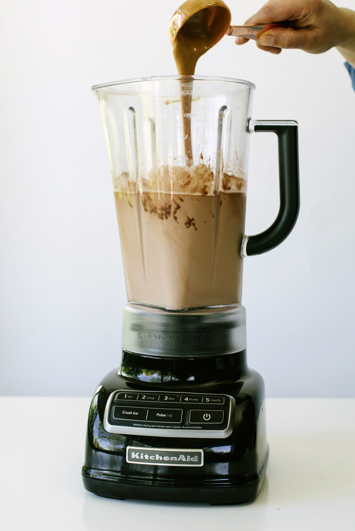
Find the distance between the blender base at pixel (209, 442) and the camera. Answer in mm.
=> 620 millimeters
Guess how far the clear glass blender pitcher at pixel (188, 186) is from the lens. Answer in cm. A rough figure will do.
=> 67 centimeters
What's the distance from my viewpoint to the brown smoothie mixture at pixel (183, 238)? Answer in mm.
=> 678 millimeters
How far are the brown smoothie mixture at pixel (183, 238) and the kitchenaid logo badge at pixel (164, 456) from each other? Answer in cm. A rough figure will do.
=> 20 centimeters
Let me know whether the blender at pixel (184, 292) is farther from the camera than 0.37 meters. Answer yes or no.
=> yes
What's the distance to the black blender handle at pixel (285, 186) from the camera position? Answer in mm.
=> 690 millimeters
